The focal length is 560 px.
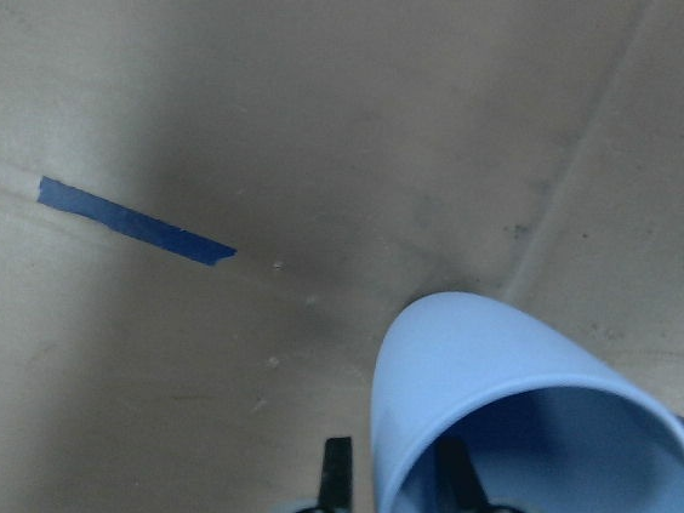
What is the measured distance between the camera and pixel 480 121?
0.210 metres

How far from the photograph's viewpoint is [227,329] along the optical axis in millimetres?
226

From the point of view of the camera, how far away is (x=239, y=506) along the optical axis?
246 mm

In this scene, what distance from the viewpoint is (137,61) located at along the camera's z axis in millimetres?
201

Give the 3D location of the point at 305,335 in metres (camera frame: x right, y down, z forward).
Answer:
(-0.015, 0.032, 0.228)

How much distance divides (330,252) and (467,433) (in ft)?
0.294

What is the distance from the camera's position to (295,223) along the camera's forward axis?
21.7 centimetres

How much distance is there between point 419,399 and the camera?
5.52 inches

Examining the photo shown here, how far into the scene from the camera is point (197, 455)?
239mm

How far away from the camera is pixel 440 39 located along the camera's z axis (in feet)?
0.664

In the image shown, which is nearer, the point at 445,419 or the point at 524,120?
the point at 445,419

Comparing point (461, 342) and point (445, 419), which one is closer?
point (445, 419)

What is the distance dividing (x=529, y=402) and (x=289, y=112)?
142mm

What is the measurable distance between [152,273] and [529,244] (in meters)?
0.149

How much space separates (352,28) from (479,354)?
125 mm

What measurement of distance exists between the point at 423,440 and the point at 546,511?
8.1cm

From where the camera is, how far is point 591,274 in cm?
22.6

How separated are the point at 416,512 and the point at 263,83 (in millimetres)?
152

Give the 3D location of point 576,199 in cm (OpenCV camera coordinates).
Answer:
(9.2, -2.2, 21.8)

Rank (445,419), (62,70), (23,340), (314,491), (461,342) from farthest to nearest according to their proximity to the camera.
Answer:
(314,491) > (23,340) > (62,70) > (461,342) > (445,419)

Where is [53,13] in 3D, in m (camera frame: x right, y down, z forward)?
(-0.099, -0.084, 0.197)

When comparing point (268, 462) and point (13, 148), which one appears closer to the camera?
point (13, 148)

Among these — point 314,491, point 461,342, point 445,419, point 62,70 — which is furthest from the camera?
point 314,491
